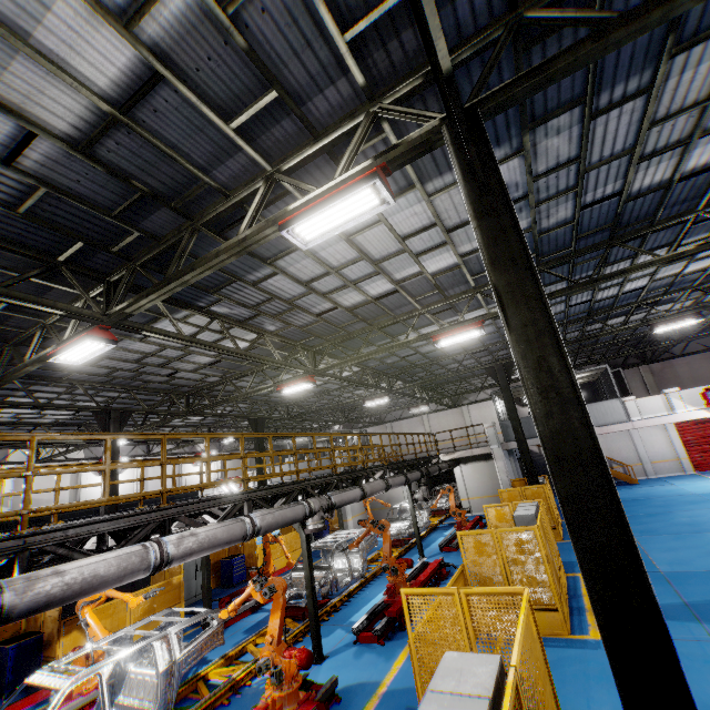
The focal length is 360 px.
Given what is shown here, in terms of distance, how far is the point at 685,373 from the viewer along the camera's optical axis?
26.1m

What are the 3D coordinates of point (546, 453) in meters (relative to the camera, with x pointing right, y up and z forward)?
(1.70, -0.87, 3.15)

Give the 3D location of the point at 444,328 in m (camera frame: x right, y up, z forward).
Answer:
(2.98, 0.87, 11.84)

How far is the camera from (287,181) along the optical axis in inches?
221

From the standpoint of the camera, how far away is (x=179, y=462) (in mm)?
6973

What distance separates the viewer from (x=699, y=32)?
16.2ft

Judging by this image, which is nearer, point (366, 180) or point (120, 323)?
point (366, 180)

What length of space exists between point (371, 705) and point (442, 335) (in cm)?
913

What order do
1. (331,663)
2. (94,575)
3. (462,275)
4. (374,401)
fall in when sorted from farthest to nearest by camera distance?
1. (374,401)
2. (462,275)
3. (331,663)
4. (94,575)

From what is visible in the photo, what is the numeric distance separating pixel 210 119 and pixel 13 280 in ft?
15.4

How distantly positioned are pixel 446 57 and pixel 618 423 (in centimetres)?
2134

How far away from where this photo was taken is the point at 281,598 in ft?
23.7

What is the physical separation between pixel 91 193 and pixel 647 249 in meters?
14.4

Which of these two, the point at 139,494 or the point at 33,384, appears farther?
the point at 33,384

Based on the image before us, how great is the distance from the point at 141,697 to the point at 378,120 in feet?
37.7

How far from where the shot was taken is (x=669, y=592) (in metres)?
8.98

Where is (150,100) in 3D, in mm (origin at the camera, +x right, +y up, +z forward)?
(-2640, 3283, 4578)

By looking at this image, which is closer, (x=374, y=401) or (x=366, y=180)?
(x=366, y=180)

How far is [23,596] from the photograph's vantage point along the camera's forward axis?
13.7ft

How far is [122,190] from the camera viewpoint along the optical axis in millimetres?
5805

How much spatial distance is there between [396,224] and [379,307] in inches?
168

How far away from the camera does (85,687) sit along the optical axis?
8289 mm

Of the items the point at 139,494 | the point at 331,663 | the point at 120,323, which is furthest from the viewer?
the point at 331,663
